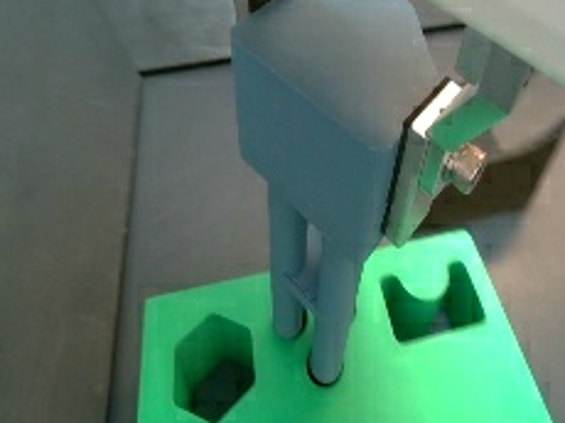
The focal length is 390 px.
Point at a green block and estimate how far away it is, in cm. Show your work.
Location: (436, 392)
Edge pixels: (141, 386), (534, 386)
Apparent size = 534 − 141 = 393 px
Real size ≈ 23.3 cm
Distance from the camera = focal length × real size / apparent size = 390 × 23.3 / 393 = 23.1 cm
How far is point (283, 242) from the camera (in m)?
0.179
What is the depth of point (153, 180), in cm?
37.5
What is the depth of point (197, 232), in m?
0.344
